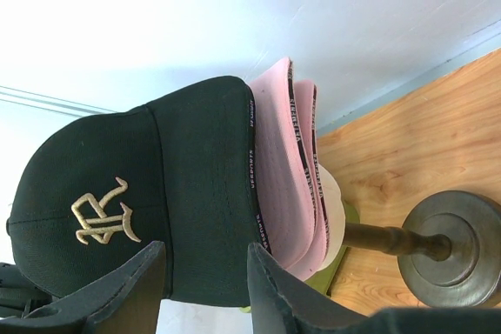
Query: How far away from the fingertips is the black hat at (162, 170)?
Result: ~9.7 centimeters
